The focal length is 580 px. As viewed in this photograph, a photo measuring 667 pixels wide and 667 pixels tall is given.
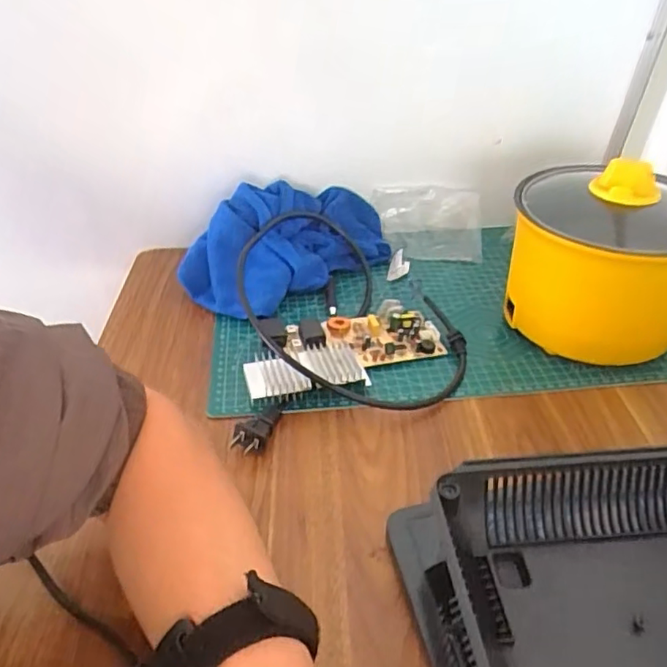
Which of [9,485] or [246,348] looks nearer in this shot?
[9,485]

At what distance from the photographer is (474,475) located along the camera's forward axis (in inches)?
13.59

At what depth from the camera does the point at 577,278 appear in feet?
1.555

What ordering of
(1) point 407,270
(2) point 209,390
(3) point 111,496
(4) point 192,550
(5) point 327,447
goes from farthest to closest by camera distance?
1. (1) point 407,270
2. (2) point 209,390
3. (5) point 327,447
4. (3) point 111,496
5. (4) point 192,550

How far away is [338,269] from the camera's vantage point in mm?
644

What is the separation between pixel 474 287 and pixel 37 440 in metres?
0.481

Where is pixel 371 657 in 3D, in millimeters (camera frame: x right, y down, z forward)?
(22, 182, 326)

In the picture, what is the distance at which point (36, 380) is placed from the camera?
0.266 metres

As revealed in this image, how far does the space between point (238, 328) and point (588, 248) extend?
32.4 cm

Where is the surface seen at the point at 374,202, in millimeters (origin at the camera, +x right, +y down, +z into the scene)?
(50, -159, 705)

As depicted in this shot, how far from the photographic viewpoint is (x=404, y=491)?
1.394 ft

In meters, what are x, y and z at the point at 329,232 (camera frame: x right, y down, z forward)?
(-0.004, -0.113, 0.646)

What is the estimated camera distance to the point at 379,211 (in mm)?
714

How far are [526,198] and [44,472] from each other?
1.504 feet

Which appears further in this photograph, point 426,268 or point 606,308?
point 426,268

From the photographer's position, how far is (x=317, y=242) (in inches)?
25.18

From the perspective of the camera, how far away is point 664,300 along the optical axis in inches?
17.95

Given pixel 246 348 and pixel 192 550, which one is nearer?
pixel 192 550

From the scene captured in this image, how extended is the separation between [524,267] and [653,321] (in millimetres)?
114

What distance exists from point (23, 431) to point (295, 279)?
15.04 inches

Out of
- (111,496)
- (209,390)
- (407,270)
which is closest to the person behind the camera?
(111,496)

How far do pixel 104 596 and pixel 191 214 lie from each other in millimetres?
549

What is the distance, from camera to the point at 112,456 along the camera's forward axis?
0.958 ft
